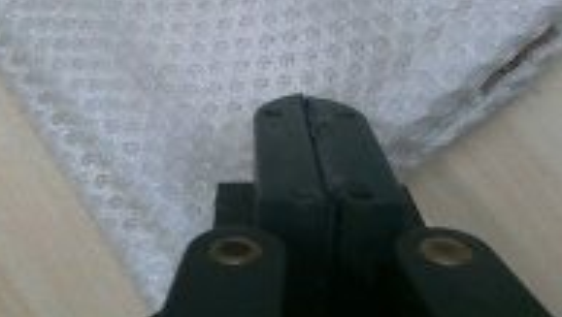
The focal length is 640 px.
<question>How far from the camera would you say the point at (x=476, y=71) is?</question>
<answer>roughly 108 millimetres</answer>
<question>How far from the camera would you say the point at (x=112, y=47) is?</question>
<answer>roughly 117 millimetres</answer>
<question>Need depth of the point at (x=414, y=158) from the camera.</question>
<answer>roughly 104 millimetres</answer>
